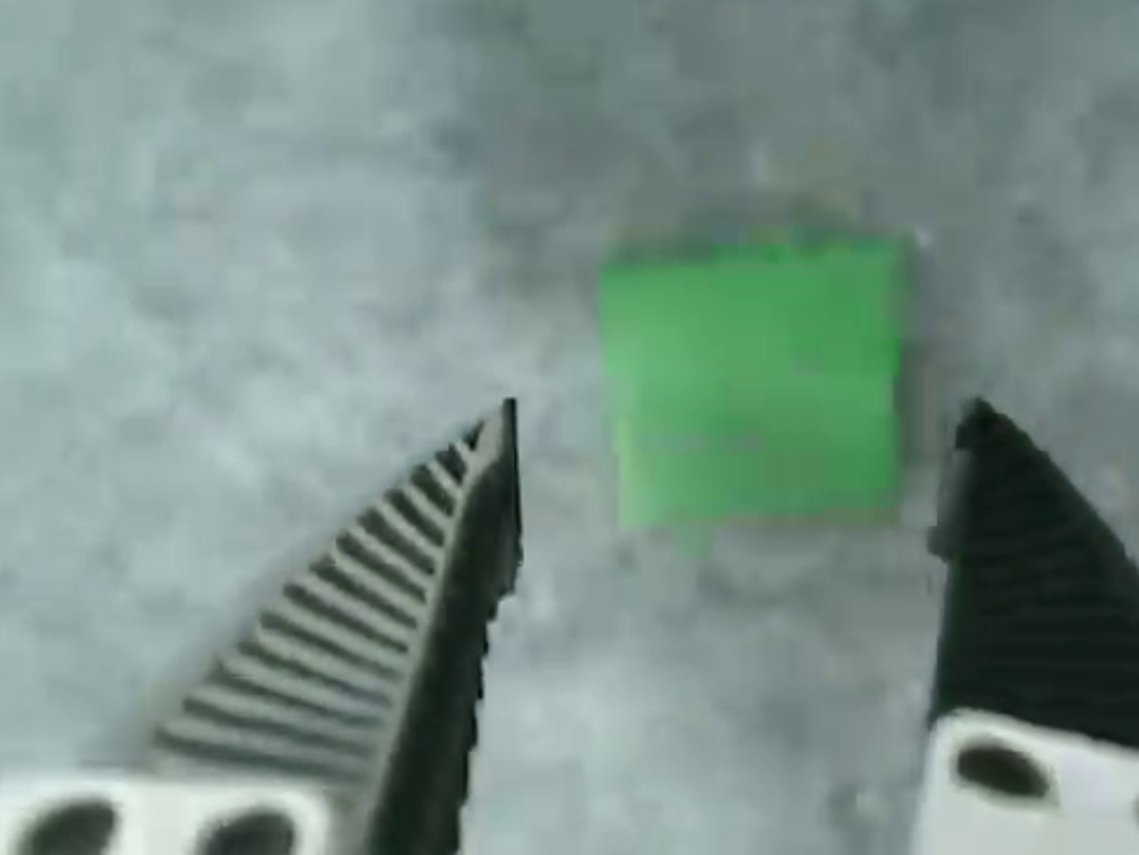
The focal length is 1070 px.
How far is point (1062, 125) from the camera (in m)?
0.14
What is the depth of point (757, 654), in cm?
16.5
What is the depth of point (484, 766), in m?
0.17
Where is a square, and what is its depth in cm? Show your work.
Location: (755, 358)
Opposite edges: (610, 389), (898, 375)
Size in the image = sqrt((898 - 610)^2 + (389 - 375)^2) = 288 px
Physical size ≈ 3.9 cm
Distance from the camera = focal length * physical size / size in the image = 1070 * 3.9 / 288 = 14.5 cm
